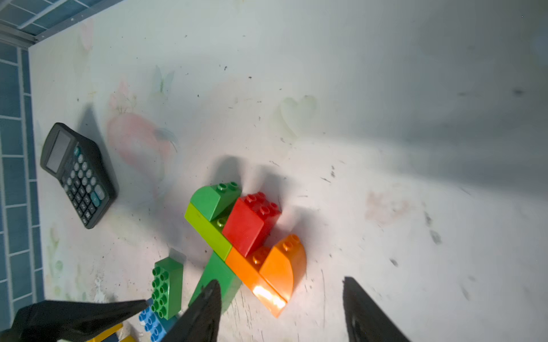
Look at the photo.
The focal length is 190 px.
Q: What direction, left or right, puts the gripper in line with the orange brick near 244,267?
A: Left
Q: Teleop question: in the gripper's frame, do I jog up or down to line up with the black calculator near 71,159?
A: Down
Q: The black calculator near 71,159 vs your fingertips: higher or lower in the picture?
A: Higher
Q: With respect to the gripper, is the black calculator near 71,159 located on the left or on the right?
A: Left
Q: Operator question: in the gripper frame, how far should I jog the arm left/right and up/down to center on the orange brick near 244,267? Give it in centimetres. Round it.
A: 3 cm left and 5 cm down
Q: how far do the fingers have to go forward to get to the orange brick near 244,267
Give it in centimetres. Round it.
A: 5 cm
